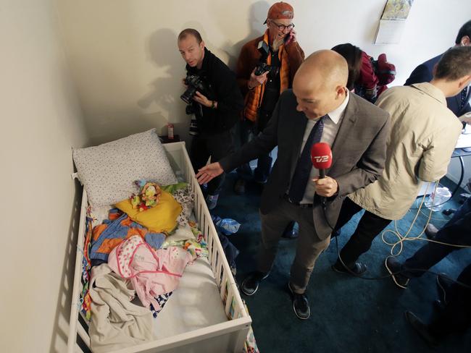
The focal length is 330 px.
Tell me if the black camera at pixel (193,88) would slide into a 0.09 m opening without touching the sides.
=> No.
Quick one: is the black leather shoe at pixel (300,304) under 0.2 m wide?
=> Yes.
